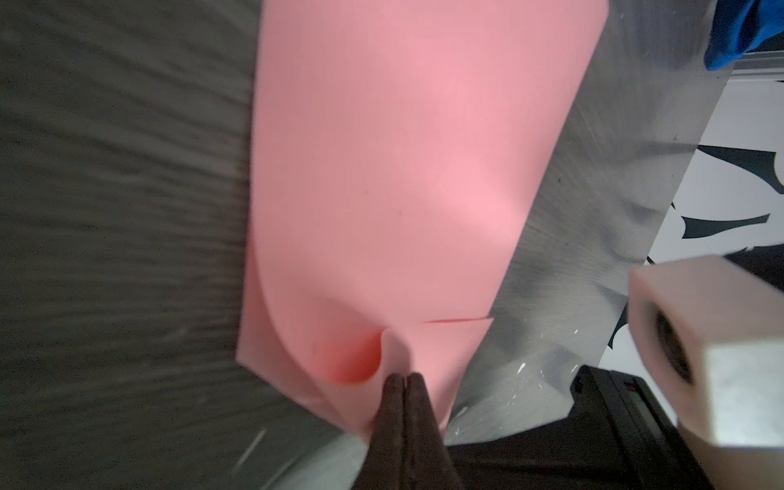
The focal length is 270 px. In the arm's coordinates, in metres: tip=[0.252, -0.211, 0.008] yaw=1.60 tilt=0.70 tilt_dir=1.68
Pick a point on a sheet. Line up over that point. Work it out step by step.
Sheet: pixel (407, 170)
Spot straight below the gripper: (392, 386)
Error right in the image ≈ 0.002 m
Error up in the image ≈ 0.071 m
Image right, in the arm's axes = (cos(yaw), sin(yaw)) = (cos(1.60), sin(1.60)) = (-0.029, 1.000)
Image up, in the arm's axes = (-sin(yaw), cos(yaw)) = (-1.000, -0.029)
Move = error right × image right + error up × image up = 0.002 × (-0.029, 1.000) + 0.071 × (-1.000, -0.029) = (-0.071, 0.000) m
Target = tip + move = (0.252, -0.211) + (-0.071, 0.000) = (0.181, -0.211) m
Distance to move = √((-0.071)² + 0.000²) = 0.071 m
Lined up before the move (within 0.02 m)? 0.071 ≥ 0.02, so no
